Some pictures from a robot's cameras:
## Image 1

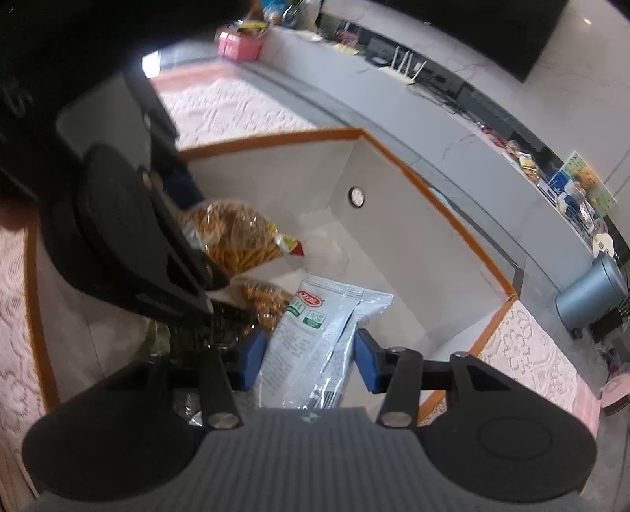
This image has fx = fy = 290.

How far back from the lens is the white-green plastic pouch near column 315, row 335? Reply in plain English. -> The estimated depth of the white-green plastic pouch near column 315, row 335 from the camera is 0.147 metres.
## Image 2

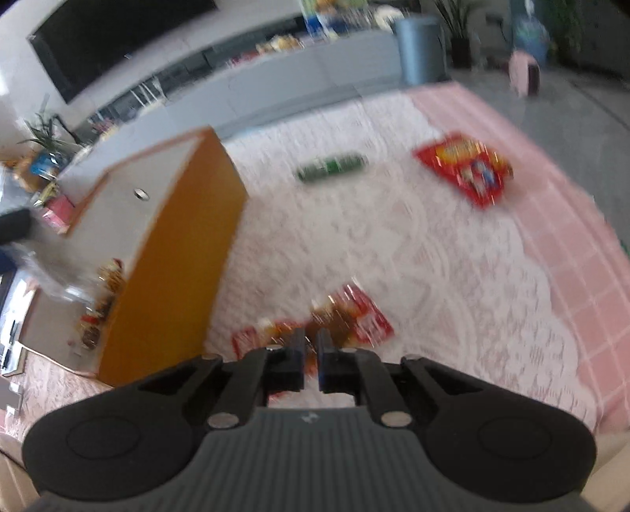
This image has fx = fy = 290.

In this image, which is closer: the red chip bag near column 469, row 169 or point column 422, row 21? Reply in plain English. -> Between the red chip bag near column 469, row 169 and point column 422, row 21, the one more in the foreground is the red chip bag near column 469, row 169.
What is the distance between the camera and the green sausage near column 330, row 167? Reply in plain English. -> The range from the camera to the green sausage near column 330, row 167 is 0.354 metres.
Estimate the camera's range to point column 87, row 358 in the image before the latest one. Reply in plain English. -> Measured from the camera, point column 87, row 358 in the image before the latest one is 0.181 metres away.
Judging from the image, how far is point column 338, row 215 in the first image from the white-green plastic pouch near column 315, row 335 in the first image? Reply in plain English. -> The actual distance between point column 338, row 215 in the first image and the white-green plastic pouch near column 315, row 335 in the first image is close to 0.215 metres.
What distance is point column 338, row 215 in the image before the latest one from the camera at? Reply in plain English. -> The depth at point column 338, row 215 in the image before the latest one is 0.339 metres.
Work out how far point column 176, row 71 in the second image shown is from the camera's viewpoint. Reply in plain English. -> In camera coordinates, point column 176, row 71 in the second image shown has a depth of 1.416 metres.
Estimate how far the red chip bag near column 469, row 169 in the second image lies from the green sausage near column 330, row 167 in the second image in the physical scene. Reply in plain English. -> A straight line from the green sausage near column 330, row 167 in the second image to the red chip bag near column 469, row 169 in the second image would be 0.168 metres long.
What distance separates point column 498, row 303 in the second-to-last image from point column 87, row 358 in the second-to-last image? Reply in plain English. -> Measured in 3D, the distance from point column 498, row 303 in the second-to-last image to point column 87, row 358 in the second-to-last image is 0.341 metres.
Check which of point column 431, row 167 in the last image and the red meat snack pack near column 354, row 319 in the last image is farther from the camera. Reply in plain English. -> Looking at point column 431, row 167 in the last image and the red meat snack pack near column 354, row 319 in the last image, the one further back is point column 431, row 167 in the last image.
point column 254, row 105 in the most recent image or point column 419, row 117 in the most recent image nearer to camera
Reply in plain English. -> Checking point column 254, row 105 in the most recent image against point column 419, row 117 in the most recent image, the one with less depth is point column 419, row 117 in the most recent image.
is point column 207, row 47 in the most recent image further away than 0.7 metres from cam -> Yes.
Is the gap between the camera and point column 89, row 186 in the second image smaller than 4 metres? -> Yes.
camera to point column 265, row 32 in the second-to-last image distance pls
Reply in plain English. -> The camera sees point column 265, row 32 in the second-to-last image at a depth of 1.568 metres.
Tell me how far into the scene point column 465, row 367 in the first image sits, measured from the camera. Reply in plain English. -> From where the picture was taken, point column 465, row 367 in the first image is about 0.079 metres away.
